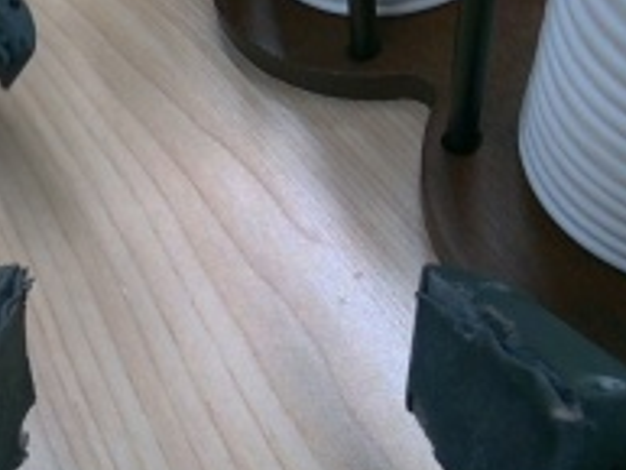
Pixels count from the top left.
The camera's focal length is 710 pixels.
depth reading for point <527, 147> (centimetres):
16.7
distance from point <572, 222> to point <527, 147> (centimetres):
1.9
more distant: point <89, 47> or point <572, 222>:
point <89, 47>
